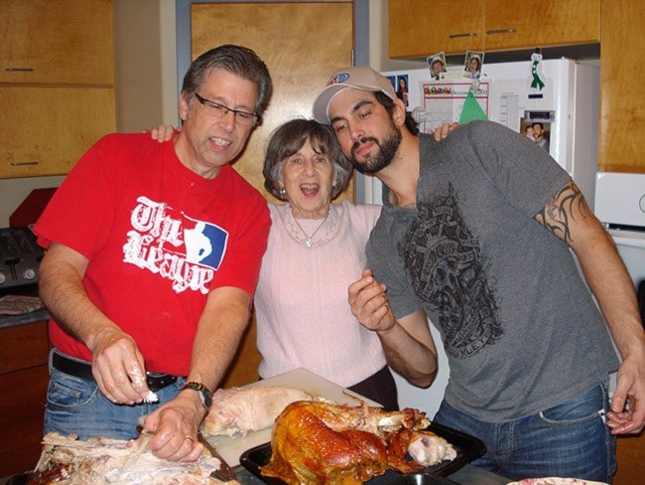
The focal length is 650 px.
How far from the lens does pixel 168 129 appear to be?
2.02m

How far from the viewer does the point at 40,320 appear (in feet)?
9.46

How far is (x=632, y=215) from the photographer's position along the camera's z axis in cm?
243

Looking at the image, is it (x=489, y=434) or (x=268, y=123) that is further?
(x=268, y=123)

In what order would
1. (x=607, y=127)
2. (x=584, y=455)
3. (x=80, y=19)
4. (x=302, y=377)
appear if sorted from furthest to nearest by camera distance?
(x=80, y=19) → (x=607, y=127) → (x=302, y=377) → (x=584, y=455)

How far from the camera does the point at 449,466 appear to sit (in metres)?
1.26

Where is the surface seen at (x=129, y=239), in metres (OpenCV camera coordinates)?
(-0.53, -0.01, 1.80)

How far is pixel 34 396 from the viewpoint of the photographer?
294cm

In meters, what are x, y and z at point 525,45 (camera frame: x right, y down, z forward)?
(0.87, -0.84, 2.78)

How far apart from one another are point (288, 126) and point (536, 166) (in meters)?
0.92

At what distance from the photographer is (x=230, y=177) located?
2.01m

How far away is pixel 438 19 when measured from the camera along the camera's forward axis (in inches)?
123

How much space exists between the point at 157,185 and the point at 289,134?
0.55 m

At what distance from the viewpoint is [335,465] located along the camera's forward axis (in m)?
1.27

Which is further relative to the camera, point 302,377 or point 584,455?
point 302,377

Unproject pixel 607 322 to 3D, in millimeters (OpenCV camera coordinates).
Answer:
(682, 191, 1555)

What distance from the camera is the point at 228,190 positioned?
1973 mm

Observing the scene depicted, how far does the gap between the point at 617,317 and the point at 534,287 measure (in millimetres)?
210

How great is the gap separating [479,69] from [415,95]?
0.32 m

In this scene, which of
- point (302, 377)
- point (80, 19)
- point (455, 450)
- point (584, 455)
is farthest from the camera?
point (80, 19)

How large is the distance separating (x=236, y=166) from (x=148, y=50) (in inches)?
31.4

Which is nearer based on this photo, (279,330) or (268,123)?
(279,330)

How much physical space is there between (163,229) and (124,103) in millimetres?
1971
